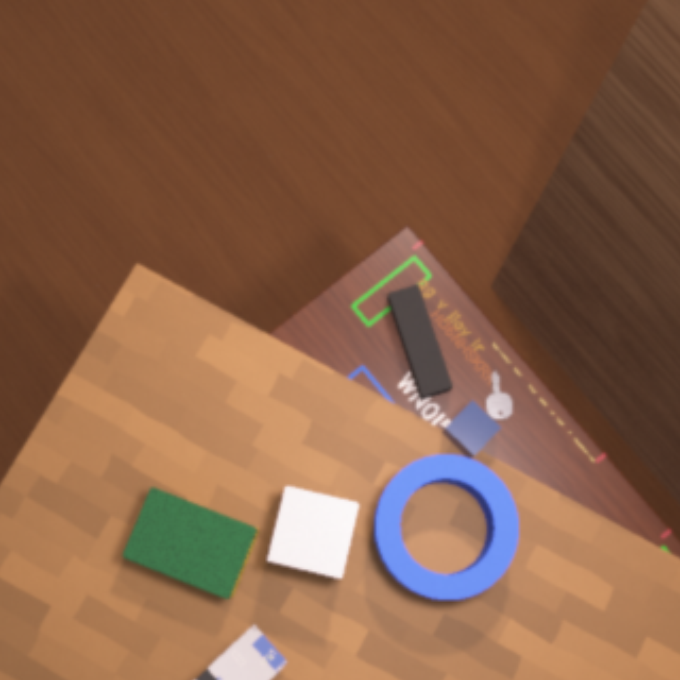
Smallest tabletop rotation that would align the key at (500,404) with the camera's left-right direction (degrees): 84°
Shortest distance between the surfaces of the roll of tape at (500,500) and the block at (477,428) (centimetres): 0.6 centimetres
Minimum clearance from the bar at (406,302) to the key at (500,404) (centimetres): 3.2 centimetres
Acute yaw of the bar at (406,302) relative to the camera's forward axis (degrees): 19°
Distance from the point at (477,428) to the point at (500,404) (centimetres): 4.6 centimetres
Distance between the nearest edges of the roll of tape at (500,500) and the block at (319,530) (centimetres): 1.6 centimetres
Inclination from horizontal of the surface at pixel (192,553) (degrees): 0°
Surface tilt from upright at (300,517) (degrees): 90°
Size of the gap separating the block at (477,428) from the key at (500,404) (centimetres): 0.7 centimetres
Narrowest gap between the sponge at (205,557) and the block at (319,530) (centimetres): 1.6 centimetres
